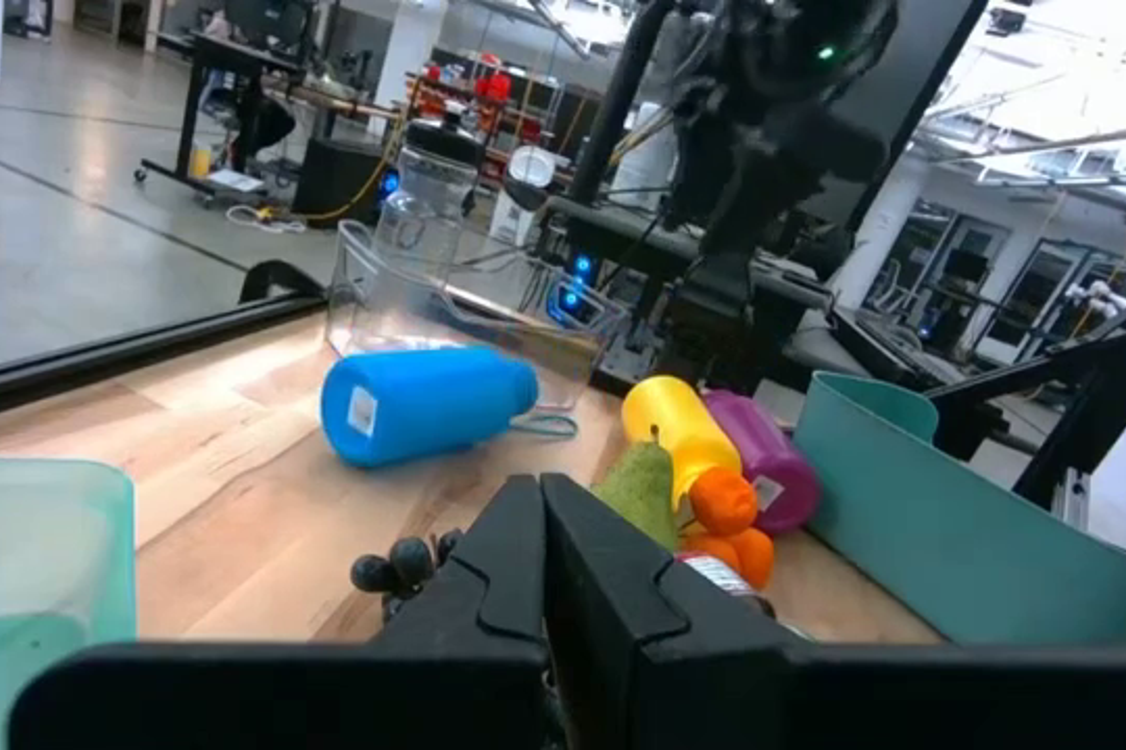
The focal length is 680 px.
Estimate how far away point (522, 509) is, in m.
0.091
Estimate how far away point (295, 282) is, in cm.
67.1
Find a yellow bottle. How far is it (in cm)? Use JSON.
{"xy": [666, 409], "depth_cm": 54.8}
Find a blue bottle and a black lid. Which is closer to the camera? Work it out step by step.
Blue bottle: at (415, 405), depth ≈ 44.3 cm
Black lid: at (434, 136), depth ≈ 57.6 cm
Compare the depths: 44.3 < 57.6
Closer: blue bottle
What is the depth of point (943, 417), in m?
0.720
